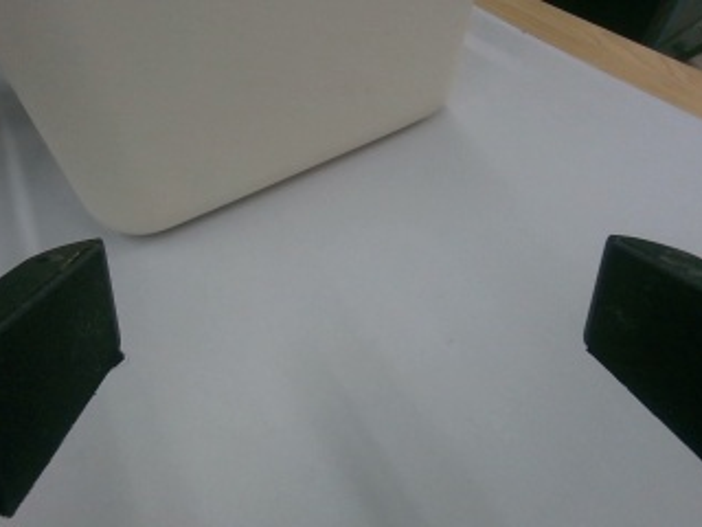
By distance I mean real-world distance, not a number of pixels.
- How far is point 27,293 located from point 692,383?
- roughly 0.099 metres
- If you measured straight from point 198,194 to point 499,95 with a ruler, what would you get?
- About 0.230 metres, straight-line.
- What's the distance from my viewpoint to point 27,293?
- I'd estimate 0.065 metres.
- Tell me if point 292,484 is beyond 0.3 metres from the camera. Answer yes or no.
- no
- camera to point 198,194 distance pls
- Roughly 0.243 metres.
